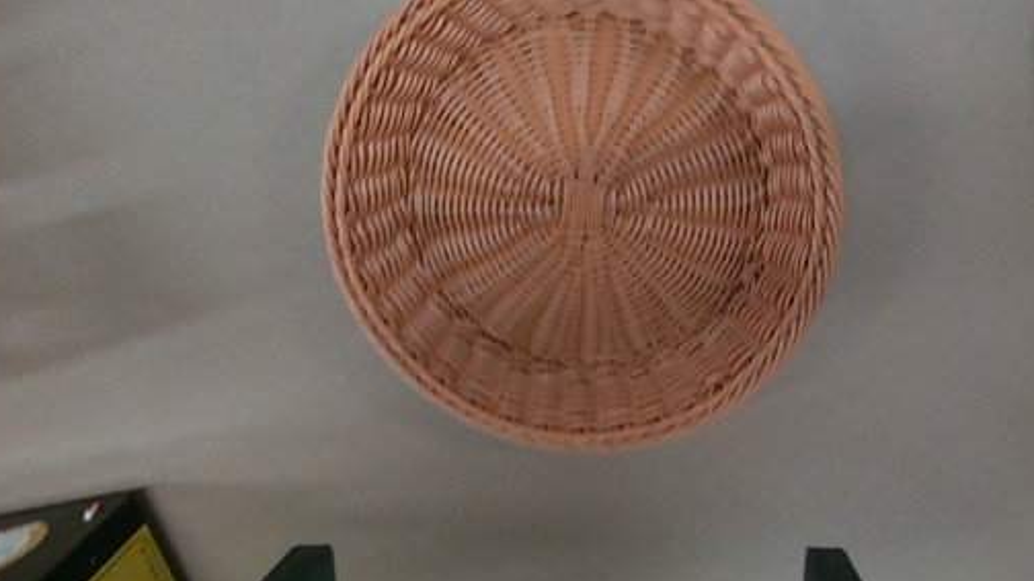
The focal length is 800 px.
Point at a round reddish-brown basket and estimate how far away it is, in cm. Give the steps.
Location: (585, 189)
Opposite edges: (350, 76), (816, 309)
Size in pixels = √((816 - 350)² + (309 - 76)²) = 521 px
True size ≈ 28.8 cm
Distance from the camera = focal length × true size / size in pixels = 800 × 28.8 / 521 = 44.2 cm
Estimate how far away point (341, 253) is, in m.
0.454
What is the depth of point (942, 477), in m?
0.566
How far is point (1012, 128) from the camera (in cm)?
48.4
